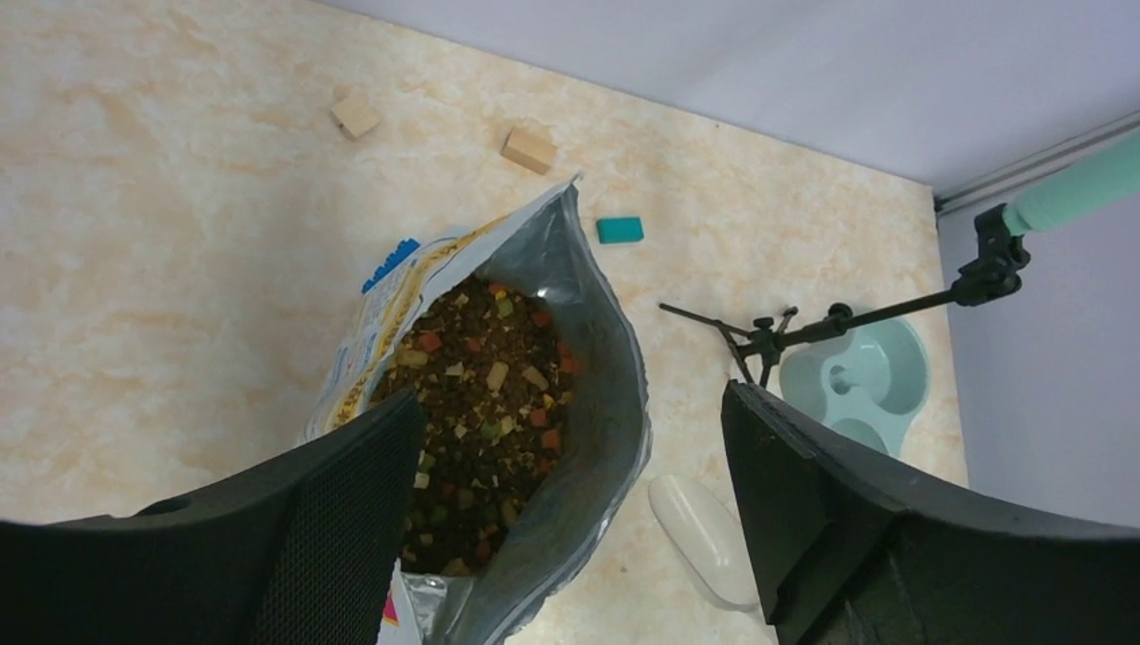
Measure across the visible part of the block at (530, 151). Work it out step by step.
Actual span: about 5.1 cm
Opposite edges: (507, 140), (553, 163)
Apparent span = sqrt((553 - 507)^2 + (163 - 140)^2) = 51 px
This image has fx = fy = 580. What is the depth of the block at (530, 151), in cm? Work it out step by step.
Depth = focal length * actual span / apparent span = 580 * 5.1 / 51 = 58.0 cm
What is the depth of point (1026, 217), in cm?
40.2
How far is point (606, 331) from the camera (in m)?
0.320
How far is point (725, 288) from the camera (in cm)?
68.8
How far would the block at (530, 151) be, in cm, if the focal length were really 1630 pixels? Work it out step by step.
Depth = focal length * actual span / apparent span = 1630 * 5.1 / 51 = 163.0 cm
